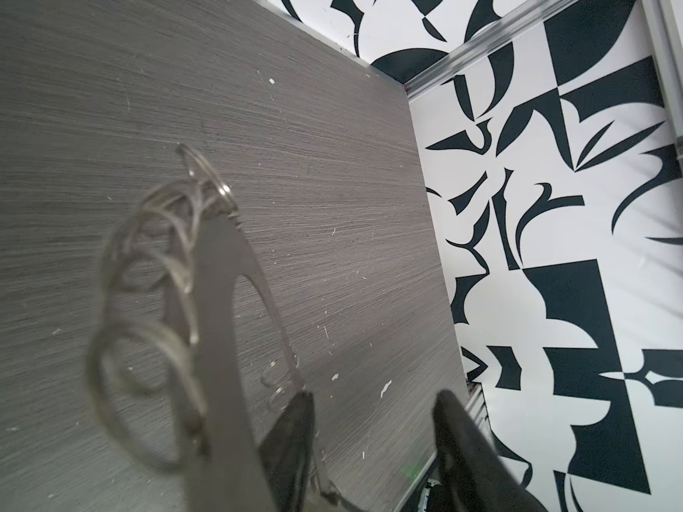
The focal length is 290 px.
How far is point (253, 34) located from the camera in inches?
15.38

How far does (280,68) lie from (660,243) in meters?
0.687

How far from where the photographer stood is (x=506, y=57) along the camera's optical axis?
0.576 m

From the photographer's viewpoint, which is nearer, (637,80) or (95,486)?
(95,486)

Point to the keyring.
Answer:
[226, 354]

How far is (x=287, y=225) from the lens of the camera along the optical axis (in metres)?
0.381

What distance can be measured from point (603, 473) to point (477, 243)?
502mm

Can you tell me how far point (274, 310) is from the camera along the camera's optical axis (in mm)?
351

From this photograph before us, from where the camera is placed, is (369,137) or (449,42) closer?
(369,137)

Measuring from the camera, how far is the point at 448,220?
0.710m

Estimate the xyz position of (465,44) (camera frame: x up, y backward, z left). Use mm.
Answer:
(449, -604, -283)

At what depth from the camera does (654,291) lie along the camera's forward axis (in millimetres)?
455

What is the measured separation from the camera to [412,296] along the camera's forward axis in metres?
0.558

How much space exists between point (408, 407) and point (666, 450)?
48.0cm

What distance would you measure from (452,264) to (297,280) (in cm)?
48.1

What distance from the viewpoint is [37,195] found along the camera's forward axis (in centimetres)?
23.5

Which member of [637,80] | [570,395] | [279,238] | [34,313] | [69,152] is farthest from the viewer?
[570,395]

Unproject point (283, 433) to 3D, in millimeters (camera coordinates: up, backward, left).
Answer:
(-42, -77, 14)
